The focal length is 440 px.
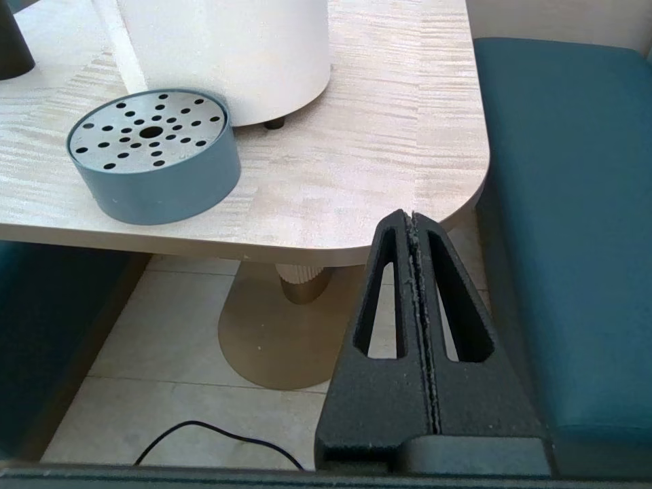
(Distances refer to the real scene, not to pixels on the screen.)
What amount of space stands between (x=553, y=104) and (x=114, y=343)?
122.4cm

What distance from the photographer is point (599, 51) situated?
119.1cm

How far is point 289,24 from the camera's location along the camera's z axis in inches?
14.87

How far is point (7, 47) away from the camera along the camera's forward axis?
52.4cm

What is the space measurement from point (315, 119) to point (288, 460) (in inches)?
28.92

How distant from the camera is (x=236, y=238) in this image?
0.336 m

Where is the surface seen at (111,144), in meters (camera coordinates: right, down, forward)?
(-0.163, -0.076, 0.349)

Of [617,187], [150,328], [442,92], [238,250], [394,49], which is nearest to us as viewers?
[238,250]

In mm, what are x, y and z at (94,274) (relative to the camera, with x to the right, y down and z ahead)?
(-522, 68, 1039)

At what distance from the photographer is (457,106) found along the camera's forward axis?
454 mm

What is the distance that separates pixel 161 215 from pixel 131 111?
0.104 metres

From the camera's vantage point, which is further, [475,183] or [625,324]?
[625,324]

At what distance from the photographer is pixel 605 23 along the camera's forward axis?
48.81 inches

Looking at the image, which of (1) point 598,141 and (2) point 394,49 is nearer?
(2) point 394,49

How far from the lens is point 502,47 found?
1.241 meters

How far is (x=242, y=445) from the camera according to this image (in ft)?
3.038

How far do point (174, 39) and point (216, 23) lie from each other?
0.127ft

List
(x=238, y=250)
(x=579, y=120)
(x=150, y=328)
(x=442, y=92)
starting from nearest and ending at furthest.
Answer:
(x=238, y=250)
(x=442, y=92)
(x=579, y=120)
(x=150, y=328)

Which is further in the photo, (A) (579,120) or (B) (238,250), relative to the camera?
(A) (579,120)

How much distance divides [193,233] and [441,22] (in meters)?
0.485

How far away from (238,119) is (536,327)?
508mm

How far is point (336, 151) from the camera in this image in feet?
1.329

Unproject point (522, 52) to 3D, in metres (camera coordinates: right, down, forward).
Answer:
(0.569, -0.556, 1.212)
